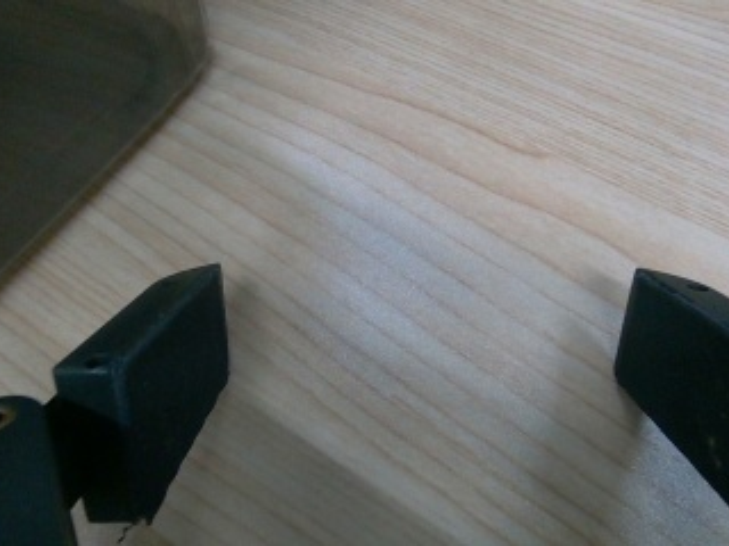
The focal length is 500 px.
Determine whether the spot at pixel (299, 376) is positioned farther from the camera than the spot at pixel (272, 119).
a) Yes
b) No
b) No
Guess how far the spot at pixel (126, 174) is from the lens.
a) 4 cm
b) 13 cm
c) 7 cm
b) 13 cm
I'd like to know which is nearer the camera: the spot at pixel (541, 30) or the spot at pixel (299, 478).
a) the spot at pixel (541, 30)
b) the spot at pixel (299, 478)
b) the spot at pixel (299, 478)
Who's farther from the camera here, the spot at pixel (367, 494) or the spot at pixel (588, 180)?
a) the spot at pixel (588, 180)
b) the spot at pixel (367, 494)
a) the spot at pixel (588, 180)
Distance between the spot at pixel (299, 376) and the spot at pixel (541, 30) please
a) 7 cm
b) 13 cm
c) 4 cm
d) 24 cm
b) 13 cm
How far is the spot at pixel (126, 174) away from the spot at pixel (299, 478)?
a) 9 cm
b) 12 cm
a) 9 cm
